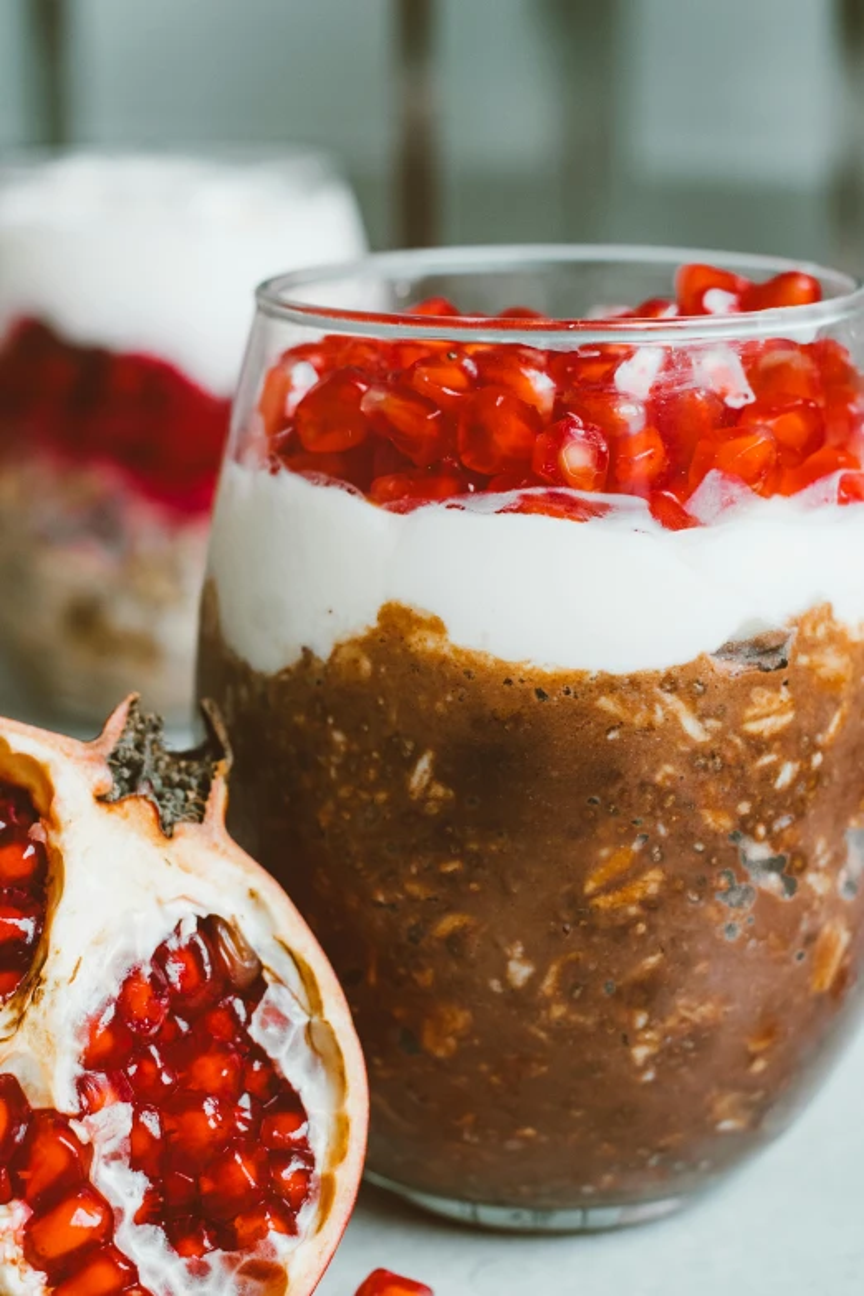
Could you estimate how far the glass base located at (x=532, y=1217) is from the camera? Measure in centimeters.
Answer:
About 30.9 cm.
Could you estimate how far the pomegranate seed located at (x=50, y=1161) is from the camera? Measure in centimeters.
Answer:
About 27.3 cm.
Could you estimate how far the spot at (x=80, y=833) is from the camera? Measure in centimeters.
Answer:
About 27.9 cm.
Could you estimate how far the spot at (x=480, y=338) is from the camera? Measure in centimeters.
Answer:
About 27.8 cm.
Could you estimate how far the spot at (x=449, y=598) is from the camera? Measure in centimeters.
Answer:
About 28.2 cm.
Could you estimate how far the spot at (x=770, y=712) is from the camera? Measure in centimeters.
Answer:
About 28.5 cm.
